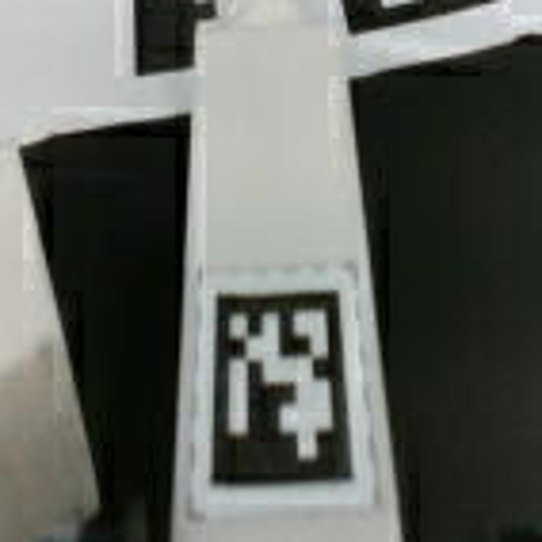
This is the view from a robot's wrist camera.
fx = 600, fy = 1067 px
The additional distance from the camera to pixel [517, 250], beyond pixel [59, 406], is 41 mm.
